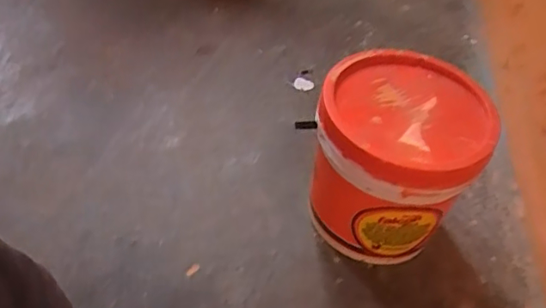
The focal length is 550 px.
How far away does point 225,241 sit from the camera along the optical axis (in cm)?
69.6

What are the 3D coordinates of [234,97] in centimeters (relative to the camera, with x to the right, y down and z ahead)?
(-6.1, -8.9, 87.3)

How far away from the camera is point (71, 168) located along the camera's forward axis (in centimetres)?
76.8

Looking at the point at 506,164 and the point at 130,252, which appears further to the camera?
the point at 506,164

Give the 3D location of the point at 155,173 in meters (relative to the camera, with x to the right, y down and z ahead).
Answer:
(-0.159, 0.026, 0.743)

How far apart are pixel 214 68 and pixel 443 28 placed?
415 millimetres

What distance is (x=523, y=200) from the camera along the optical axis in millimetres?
770

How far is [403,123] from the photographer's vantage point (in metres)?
0.596

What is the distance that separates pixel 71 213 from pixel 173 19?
56.9cm

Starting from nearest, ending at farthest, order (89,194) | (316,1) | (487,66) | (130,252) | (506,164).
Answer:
(130,252) < (89,194) < (506,164) < (487,66) < (316,1)

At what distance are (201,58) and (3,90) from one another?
1.040 ft

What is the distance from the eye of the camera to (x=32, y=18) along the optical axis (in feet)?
3.022

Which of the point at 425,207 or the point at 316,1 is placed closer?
the point at 425,207

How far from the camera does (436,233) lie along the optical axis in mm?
714

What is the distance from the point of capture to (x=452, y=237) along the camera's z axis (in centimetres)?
71.9

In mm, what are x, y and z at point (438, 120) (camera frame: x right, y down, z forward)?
(179, -37, 600)

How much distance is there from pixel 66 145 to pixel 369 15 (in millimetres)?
565

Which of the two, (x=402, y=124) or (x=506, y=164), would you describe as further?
(x=506, y=164)

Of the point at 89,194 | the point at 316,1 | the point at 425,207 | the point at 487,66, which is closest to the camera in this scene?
the point at 425,207

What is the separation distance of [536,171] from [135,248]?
53.5 centimetres

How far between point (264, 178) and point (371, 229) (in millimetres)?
192

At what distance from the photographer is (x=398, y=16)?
1.001 m

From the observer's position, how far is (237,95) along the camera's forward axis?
876 mm
